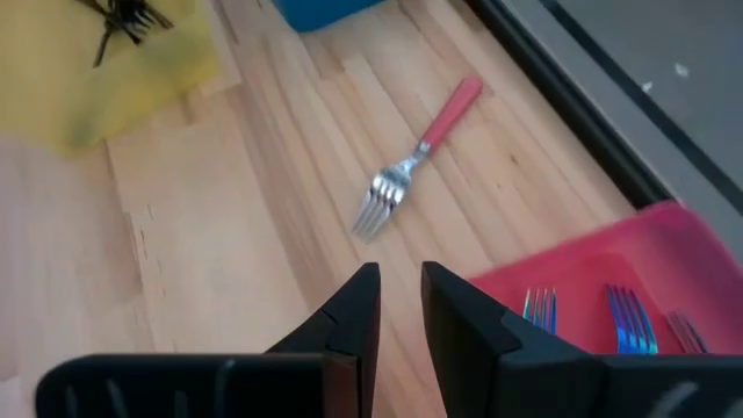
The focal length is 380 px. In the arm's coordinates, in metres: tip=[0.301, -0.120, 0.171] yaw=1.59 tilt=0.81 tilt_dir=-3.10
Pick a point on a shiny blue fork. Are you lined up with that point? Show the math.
Shiny blue fork: at (635, 336)
Where the gripper would land if it went straight down: (389, 344)
Gap right in the image ≈ 0.169 m
Gap up in the image ≈ 0.005 m
Image right, in the arm's axes = (cos(yaw), sin(yaw)) = (cos(1.59), sin(1.59)) = (-0.019, 1.000)
Image up, in the arm's axes = (-sin(yaw), cos(yaw)) = (-1.000, -0.019)
Move = gap right * image right + gap up * image up = 0.169 * (-0.019, 1.000) + 0.005 * (-1.000, -0.019) = (-0.008, 0.169) m
Goal = tip + move = (0.301, -0.120) + (-0.008, 0.169) = (0.293, 0.049) m
Distance to move = sqrt((-0.008)^2 + 0.169^2) = 0.169 m
Lined up (within 0.02 m)? 0.169 >= 0.02, so no
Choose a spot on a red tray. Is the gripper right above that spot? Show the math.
Red tray: at (656, 254)
Where the gripper would land if it went straight down: (389, 344)
Gap right in the image ≈ 0.197 m
Gap up in the image ≈ 0.060 m
Image right, in the arm's axes = (cos(yaw), sin(yaw)) = (cos(1.59), sin(1.59)) = (-0.019, 1.000)
Image up, in the arm's axes = (-sin(yaw), cos(yaw)) = (-1.000, -0.019)
Move = gap right * image right + gap up * image up = 0.197 * (-0.019, 1.000) + 0.060 * (-1.000, -0.019) = (-0.064, 0.196) m
Goal = tip + move = (0.301, -0.120) + (-0.064, 0.196) = (0.237, 0.076) m
Distance to move = sqrt((-0.064)^2 + 0.196^2) = 0.206 m
Lined up (within 0.02 m)? 0.206 >= 0.02, so no
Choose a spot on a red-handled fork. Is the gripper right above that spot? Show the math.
Red-handled fork: at (390, 184)
Where the gripper would land if it went straight down: (389, 344)
Gap right in the image ≈ 0.002 m
Gap up in the image ≈ 0.118 m
Image right, in the arm's axes = (cos(yaw), sin(yaw)) = (cos(1.59), sin(1.59)) = (-0.019, 1.000)
Image up, in the arm's axes = (-sin(yaw), cos(yaw)) = (-1.000, -0.019)
Move = gap right * image right + gap up * image up = 0.002 * (-0.019, 1.000) + 0.118 * (-1.000, -0.019) = (-0.118, 0.000) m
Goal = tip + move = (0.301, -0.120) + (-0.118, 0.000) = (0.183, -0.120) m
Distance to move = sqrt((-0.118)^2 + 0.000^2) = 0.118 m
Lined up (within 0.02 m)? 0.118 >= 0.02, so no
